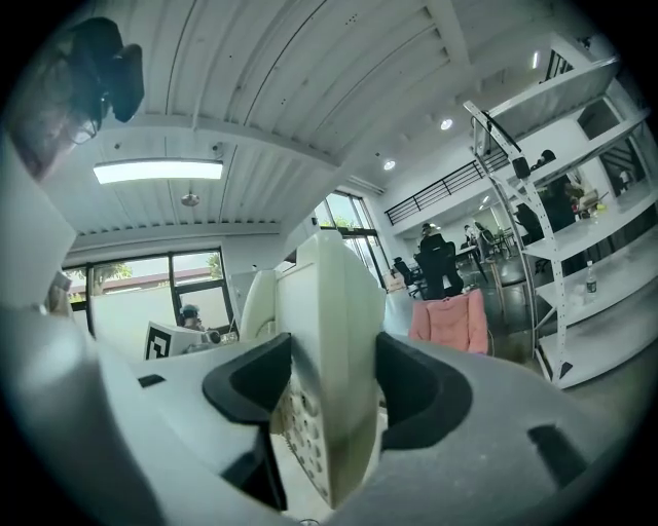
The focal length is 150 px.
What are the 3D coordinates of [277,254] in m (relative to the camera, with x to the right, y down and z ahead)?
(-1.120, -0.084, 3.055)

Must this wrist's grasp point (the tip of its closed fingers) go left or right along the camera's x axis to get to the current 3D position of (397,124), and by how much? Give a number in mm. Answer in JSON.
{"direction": "right", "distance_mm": 722}

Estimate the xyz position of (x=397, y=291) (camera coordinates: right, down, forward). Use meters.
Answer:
(2.276, 1.145, 5.075)

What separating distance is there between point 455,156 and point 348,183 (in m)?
4.62

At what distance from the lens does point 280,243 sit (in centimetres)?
317.6

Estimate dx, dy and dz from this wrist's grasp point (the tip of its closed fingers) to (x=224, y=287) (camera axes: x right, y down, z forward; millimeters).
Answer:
(-1930, 468, 2338)

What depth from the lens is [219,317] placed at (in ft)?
7.37

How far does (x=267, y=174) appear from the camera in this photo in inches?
71.02

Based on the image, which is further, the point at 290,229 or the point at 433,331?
the point at 290,229

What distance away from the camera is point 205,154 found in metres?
1.13

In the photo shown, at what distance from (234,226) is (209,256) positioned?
2.422 ft

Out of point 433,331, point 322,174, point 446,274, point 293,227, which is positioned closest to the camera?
point 433,331

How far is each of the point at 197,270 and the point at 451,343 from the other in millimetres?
3587

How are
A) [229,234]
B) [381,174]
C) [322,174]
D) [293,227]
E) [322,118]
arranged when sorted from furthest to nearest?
1. [381,174]
2. [293,227]
3. [229,234]
4. [322,174]
5. [322,118]

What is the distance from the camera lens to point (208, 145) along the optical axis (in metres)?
1.06

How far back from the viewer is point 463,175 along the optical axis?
451.9 centimetres

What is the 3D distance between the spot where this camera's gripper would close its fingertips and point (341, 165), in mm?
2100

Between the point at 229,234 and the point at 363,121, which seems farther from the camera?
the point at 229,234

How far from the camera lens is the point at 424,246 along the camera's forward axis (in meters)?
1.72

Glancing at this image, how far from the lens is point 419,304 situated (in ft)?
4.39

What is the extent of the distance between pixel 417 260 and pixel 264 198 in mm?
2414

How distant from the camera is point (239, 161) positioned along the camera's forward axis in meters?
1.43

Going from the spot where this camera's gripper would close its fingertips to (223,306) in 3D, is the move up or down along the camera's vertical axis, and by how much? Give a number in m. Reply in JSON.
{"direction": "down", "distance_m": 0.807}

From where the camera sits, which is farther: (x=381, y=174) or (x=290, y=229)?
(x=381, y=174)

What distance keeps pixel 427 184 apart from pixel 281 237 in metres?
6.32

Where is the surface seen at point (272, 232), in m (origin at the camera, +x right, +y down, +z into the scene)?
(-1.223, -0.535, 3.070)

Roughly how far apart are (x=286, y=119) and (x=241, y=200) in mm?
1393
